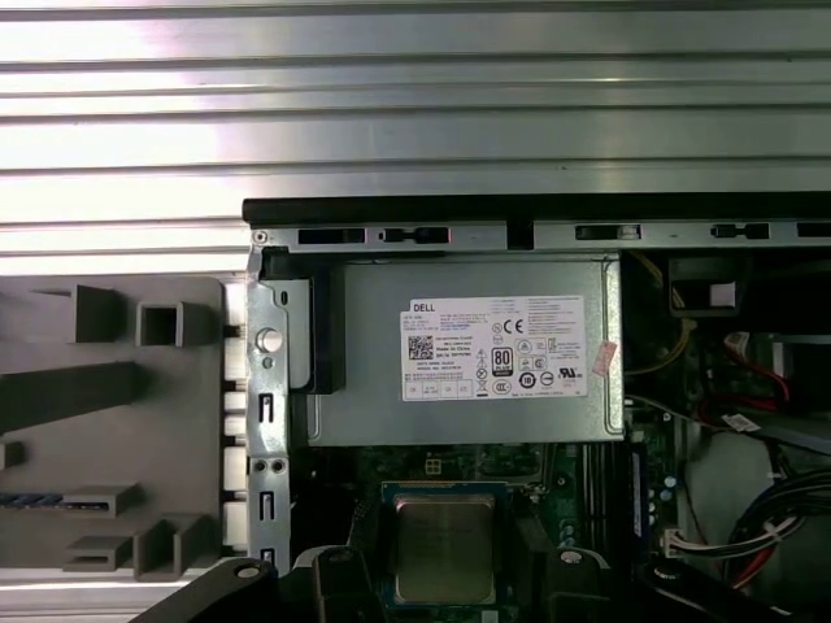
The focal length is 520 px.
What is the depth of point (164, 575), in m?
0.329
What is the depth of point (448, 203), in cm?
20.4
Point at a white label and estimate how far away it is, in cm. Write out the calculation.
Pixel: (517, 347)
Edge pixels: (401, 350), (585, 345)
Size in pixels = sqrt((585 - 401)**2 + (350 - 345)**2) = 184 px
Actual size ~ 7.7 cm
Distance from the camera = focal length * actual size / size in pixels = 520 * 7.7 / 184 = 21.8 cm
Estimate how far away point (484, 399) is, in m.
0.216
